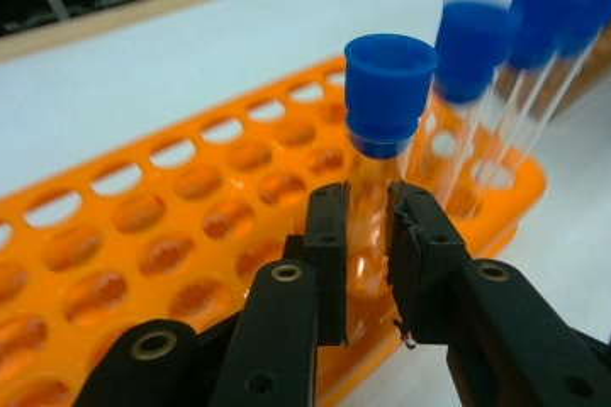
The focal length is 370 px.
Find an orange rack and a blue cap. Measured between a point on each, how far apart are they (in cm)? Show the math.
Orange rack: at (133, 241), depth: about 12.0 cm
Blue cap: at (391, 58), depth: about 5.9 cm
Gap in the image plane: about 8.3 cm
Depth gap = 12.0 - 5.9 = 6.1 cm
Straight-line distance = sqrt(gap in the image plane^2 + depth gap^2) = sqrt(8.3^2 + 6.1^2) = 10.3 cm
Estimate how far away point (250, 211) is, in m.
0.131
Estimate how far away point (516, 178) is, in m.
0.140
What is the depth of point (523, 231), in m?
0.184
